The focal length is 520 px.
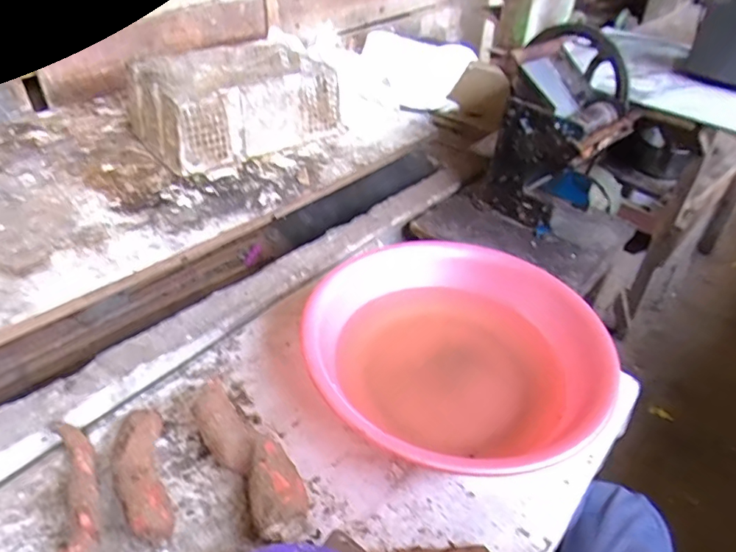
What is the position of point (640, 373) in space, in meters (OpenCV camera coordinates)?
(0.854, 0.305, 1.627)

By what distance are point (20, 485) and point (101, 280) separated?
0.343 m

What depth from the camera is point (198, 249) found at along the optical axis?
97.8cm

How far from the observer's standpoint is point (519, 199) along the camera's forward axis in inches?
41.85

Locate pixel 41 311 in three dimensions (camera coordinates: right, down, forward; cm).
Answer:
(-49.6, 5.4, 79.0)

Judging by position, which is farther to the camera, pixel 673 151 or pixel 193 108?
pixel 673 151

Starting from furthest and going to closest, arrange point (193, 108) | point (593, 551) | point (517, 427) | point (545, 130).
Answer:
point (193, 108) > point (545, 130) > point (517, 427) > point (593, 551)

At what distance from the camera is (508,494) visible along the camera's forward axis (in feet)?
2.123

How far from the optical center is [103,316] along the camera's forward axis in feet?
5.180

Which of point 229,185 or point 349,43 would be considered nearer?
point 229,185

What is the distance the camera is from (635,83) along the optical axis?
114.4 centimetres

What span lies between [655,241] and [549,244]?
646 mm

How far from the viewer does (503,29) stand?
1740 millimetres

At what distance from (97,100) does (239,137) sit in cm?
53.8

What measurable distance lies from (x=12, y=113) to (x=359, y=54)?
1.203 m

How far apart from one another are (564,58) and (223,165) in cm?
76.2

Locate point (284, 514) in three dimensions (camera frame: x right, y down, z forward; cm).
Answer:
(-9.2, 26.3, 57.2)

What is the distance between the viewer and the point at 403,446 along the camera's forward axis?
22.20 inches

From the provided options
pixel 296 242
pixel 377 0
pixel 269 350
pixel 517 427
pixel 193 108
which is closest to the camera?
pixel 517 427

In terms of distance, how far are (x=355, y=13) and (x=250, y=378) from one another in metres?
1.906

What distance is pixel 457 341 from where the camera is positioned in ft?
2.610

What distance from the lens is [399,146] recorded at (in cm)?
133.8

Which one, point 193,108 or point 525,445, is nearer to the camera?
point 525,445
